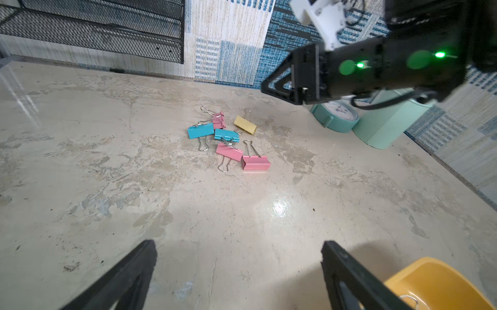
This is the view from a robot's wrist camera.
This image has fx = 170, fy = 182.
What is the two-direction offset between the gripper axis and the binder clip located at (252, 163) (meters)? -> 0.02m right, 0.07m down
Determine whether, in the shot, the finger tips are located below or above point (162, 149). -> below
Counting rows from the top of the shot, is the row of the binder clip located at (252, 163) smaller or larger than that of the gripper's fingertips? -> smaller
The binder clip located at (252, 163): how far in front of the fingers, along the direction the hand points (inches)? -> 8in
